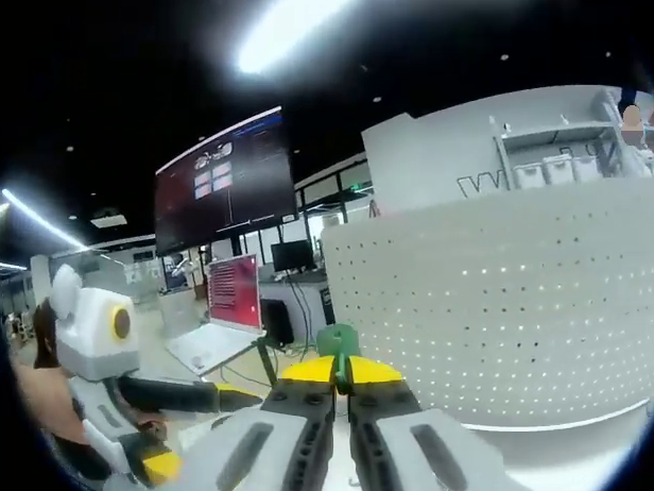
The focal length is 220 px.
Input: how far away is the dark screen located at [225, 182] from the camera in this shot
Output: The camera depth at the dark screen located at [225, 182] is 61.0 centimetres.
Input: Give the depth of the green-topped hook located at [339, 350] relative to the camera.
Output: Relative to the camera, the green-topped hook located at [339, 350] sits at a depth of 11.3 centimetres.
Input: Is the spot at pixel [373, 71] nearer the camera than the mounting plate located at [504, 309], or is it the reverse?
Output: Looking at the spot at pixel [373, 71] and the mounting plate located at [504, 309], the camera sits closer to the mounting plate located at [504, 309].
